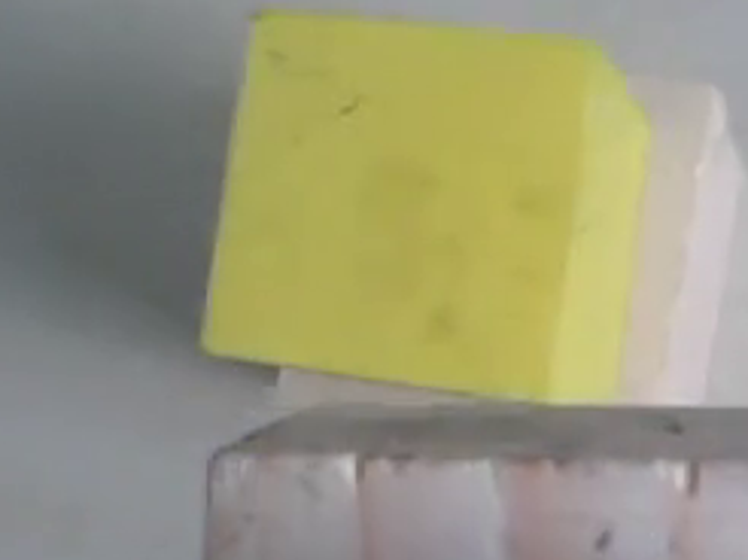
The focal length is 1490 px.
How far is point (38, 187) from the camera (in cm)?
41.8
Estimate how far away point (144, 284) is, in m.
0.407
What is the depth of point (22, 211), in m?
0.418
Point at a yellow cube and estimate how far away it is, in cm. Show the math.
Location: (430, 184)
Edge pixels: (407, 381), (457, 28)
Apparent span = √((457 - 407)² + (381 - 28)²) = 357 px
Real span ≈ 5.8 cm
Distance = focal length · real span / apparent span = 1490 · 5.8 / 357 = 24.2 cm
